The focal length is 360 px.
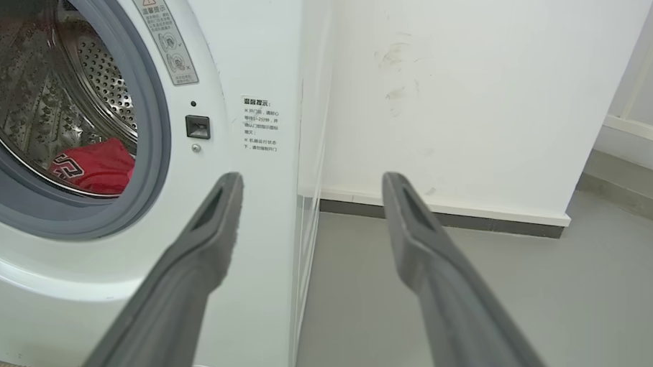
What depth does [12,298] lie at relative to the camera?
0.465 metres

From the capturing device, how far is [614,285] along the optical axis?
0.891 m

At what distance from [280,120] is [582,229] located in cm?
113.9

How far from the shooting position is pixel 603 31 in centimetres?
78.1

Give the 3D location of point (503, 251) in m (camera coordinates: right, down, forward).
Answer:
(0.472, 0.181, 0.979)

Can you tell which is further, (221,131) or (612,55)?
(612,55)

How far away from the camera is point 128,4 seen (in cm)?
28.2

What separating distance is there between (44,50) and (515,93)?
3.365 ft

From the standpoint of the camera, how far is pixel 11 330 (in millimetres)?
505

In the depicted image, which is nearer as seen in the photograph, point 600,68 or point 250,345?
point 250,345

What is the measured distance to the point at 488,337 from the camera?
6.6cm

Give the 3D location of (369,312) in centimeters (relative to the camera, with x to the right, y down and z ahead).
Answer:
(9.0, 27.3, 77.7)

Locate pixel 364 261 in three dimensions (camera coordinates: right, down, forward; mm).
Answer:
(95, 194, 912)

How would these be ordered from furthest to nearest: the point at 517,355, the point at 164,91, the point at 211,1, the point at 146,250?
the point at 146,250 → the point at 164,91 → the point at 211,1 → the point at 517,355

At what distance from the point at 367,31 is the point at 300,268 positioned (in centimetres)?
60.8

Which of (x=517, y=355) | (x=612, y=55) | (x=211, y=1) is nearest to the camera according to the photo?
(x=517, y=355)

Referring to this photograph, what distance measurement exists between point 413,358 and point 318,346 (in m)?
0.179

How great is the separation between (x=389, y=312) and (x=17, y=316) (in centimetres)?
65.2

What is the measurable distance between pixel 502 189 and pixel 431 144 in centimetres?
23.5

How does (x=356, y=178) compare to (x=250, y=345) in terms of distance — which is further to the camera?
(x=356, y=178)

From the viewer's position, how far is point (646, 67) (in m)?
1.253

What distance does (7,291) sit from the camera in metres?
0.458

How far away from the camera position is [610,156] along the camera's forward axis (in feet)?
4.681
